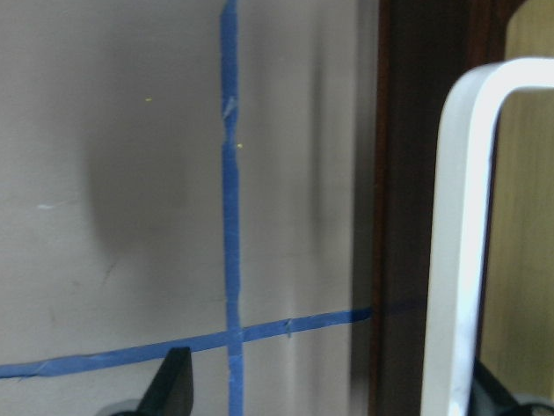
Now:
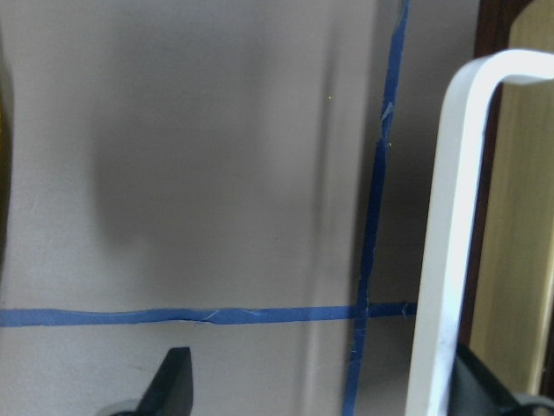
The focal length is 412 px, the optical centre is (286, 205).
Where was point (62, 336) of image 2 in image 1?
out of view
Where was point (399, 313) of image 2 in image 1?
[282, 332]
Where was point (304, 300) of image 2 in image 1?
[159, 334]
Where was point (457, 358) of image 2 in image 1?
on the gripper
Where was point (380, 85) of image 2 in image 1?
[214, 78]
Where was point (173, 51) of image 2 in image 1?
out of view
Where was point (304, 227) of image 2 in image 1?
[143, 253]
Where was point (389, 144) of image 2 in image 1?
[238, 145]
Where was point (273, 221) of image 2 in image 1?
[99, 251]
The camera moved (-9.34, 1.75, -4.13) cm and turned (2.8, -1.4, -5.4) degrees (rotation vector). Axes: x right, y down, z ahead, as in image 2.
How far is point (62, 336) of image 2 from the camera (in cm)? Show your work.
Same point in image 1: out of view, so can't triangulate
Estimated depth ≈ 24.5 cm
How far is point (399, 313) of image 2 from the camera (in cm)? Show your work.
Same point in image 1: (282, 332)
Lens distortion: small
With the camera's turn undone = (282, 332) rotated by (-2.8, 1.4, 5.4) degrees = (279, 354)
Disparity in x = 279 − 399 = -120 px
Pixels from centre = 279 − 286 = -7 px
Depth = (focal length × move right − pixels from centre × move ahead) / disparity = (412 × (-9.34) − (-7) × (-4.13)) / (-120) = (-3848.08 − 28.91) / (-120) = -3876.99 / (-120) = 32.3 cm
